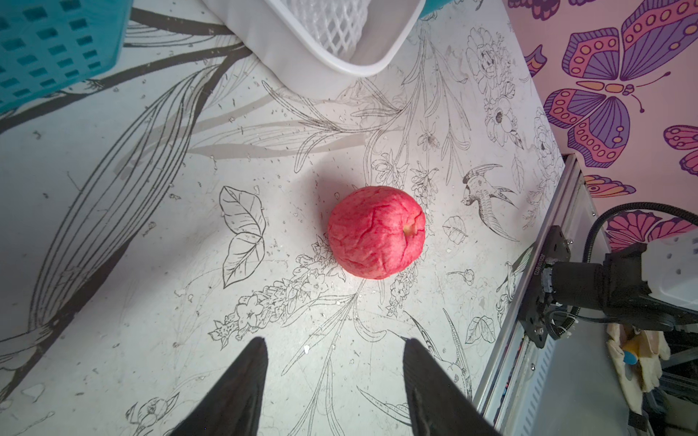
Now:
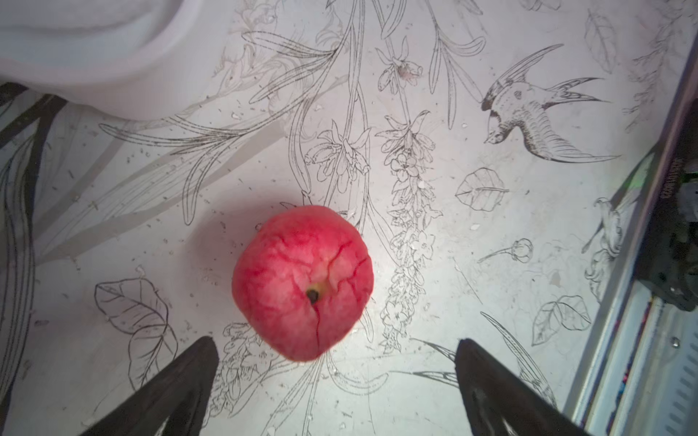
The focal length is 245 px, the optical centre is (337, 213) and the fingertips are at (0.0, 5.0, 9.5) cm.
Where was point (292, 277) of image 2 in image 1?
[401, 215]
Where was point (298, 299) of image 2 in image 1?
[400, 228]
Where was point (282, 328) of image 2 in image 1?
[389, 241]
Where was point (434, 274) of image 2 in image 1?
[423, 271]
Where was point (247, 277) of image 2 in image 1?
[376, 206]
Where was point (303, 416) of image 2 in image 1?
[329, 344]
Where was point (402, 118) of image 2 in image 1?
[425, 166]
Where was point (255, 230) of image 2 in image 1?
[333, 196]
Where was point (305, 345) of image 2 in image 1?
[396, 258]
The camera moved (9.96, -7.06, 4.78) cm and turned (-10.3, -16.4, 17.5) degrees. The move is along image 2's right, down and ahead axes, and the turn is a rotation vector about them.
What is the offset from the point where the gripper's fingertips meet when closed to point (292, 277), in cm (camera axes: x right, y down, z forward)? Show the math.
Match in image 1: (401, 215)
Lens distortion: small
With the camera's turn undone = (401, 215) rotated by (10.3, 16.4, -17.5) degrees = (476, 134)
Shift in x = 476 - 292 = 184 px
Pixels from centre = 476 - 337 = 139 px
Depth = (focal length · move right - pixels from centre · move ahead) / shift = (245 · 9.96 - 139 · 4.78) / 184 = (2440.2 - 664.42) / 184 = 1775.78 / 184 = 9.7 cm
Right of the camera = (x - centre x) · depth / focal length = (292 - 337) · 9.7 / 245 = -1.8 cm
Down from the camera = (y - centre y) · depth / focal length = (277 - 213) · 9.7 / 245 = 2.5 cm
From the fingertips = (right, down, depth) - fingertips = (-1.8, 2.5, 9.7) - (0.0, 5.0, 9.5) = (-1.8, -2.5, 0.2) cm
Between the fingers? no
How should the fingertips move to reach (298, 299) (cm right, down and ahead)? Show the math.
Match in image 1: (400, 228)
Lens distortion: small
With the camera's turn undone = (400, 228) rotated by (10.3, 16.4, -17.5) degrees = (478, 149)
Shift in x = 478 - 298 = 180 px
Pixels from centre = 478 - 337 = 141 px
Depth = (focal length · move right - pixels from centre · move ahead) / shift = (245 · 9.96 - 141 · 4.78) / 180 = (2440.2 - 673.98) / 180 = 1766.22 / 180 = 9.8 cm
Right of the camera ≈ -1.6 cm
Down from the camera ≈ 3.2 cm
From the fingertips = (right, down, depth) - fingertips = (-1.6, 3.2, 9.8) - (0.0, 5.0, 9.5) = (-1.6, -1.8, 0.3) cm
Between the fingers? maybe
